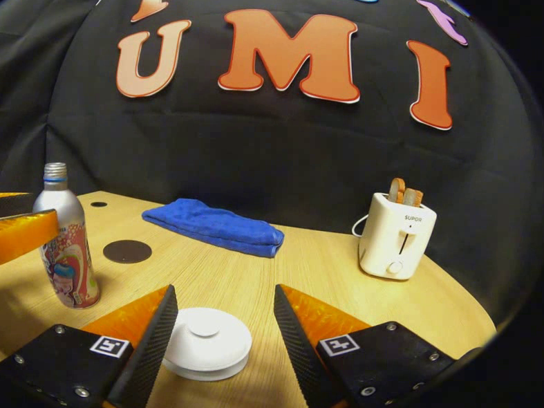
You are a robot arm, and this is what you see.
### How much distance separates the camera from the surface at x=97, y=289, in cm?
Approximately 20.5 cm

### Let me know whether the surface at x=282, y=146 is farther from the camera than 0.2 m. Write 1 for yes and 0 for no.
1

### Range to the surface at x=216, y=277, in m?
Approximately 0.354 m

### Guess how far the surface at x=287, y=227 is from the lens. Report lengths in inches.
Approximately 26.3 in

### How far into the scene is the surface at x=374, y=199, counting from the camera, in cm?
Approximately 50.6 cm

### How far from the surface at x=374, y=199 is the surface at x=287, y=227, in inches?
Approximately 10.9 in

